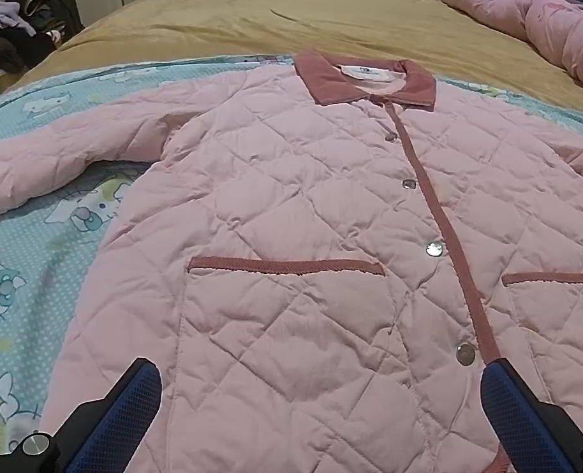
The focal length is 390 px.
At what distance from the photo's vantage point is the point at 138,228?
30.9cm

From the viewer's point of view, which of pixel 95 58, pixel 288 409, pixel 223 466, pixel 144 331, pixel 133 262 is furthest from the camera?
pixel 95 58

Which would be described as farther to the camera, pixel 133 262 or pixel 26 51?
pixel 26 51

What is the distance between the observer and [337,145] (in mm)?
432

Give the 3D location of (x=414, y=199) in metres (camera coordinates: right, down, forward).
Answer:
(0.117, -0.037, 0.361)

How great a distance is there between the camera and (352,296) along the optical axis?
26.4 centimetres

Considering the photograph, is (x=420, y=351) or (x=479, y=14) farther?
(x=479, y=14)

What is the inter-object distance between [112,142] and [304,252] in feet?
0.820

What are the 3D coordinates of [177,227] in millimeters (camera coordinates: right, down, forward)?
(-93, -8, 311)

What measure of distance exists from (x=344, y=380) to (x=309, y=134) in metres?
0.305

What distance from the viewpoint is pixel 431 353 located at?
237 millimetres

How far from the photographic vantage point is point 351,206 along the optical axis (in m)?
0.345

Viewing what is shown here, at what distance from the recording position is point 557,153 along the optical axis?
1.449 feet

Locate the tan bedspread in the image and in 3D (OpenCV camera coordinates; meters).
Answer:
[294,17], at (-0.001, -0.623, 0.992)

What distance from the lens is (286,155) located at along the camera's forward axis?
0.406 metres

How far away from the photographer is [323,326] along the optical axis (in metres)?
0.246

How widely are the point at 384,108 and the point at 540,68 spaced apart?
745mm

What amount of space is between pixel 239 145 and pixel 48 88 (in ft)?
1.588
